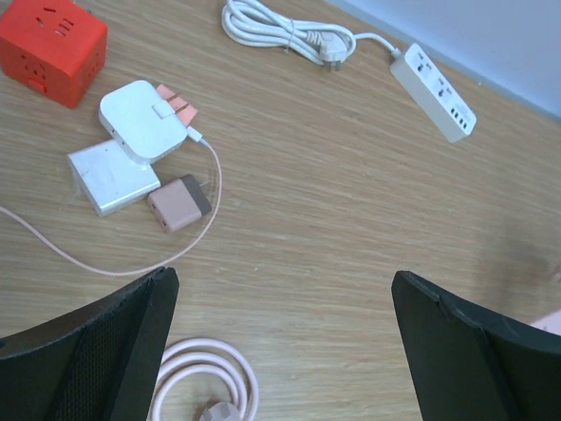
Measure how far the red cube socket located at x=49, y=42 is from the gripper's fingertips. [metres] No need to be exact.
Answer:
0.28 m
